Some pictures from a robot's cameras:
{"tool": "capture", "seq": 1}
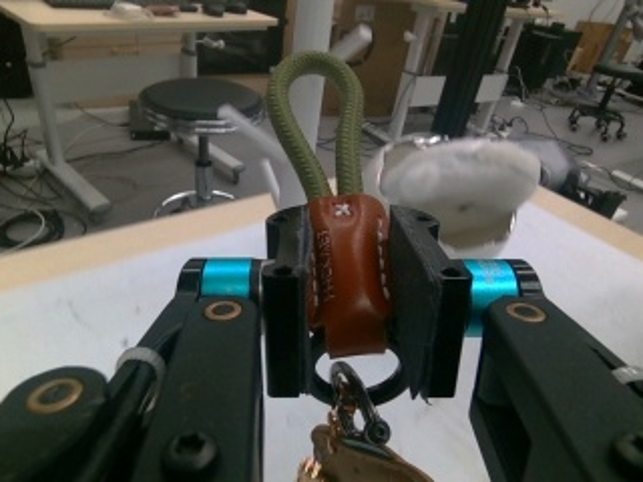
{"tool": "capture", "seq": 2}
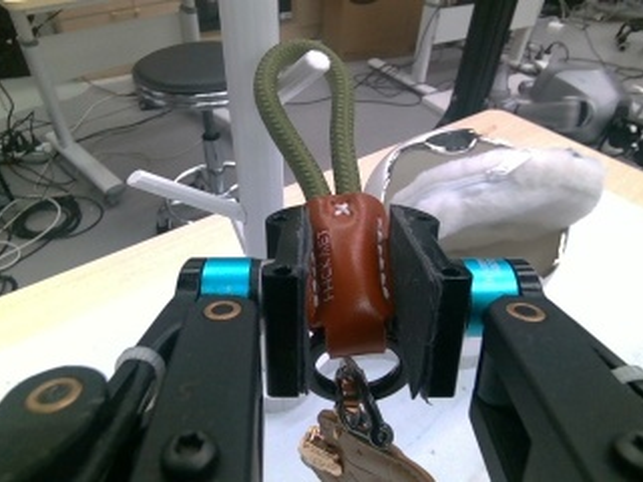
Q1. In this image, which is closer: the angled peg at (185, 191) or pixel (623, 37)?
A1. The angled peg at (185, 191) is the nearer one.

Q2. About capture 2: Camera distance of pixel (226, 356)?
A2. That's 6.3 cm.

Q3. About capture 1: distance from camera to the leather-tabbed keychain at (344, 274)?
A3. 10.0 cm, roughly.

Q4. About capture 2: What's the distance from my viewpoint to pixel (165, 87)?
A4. 91.4 cm, roughly.

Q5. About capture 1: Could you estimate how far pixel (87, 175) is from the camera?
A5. Maybe 170.0 cm.

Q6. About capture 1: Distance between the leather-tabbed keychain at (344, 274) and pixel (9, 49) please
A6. About 261.7 cm.

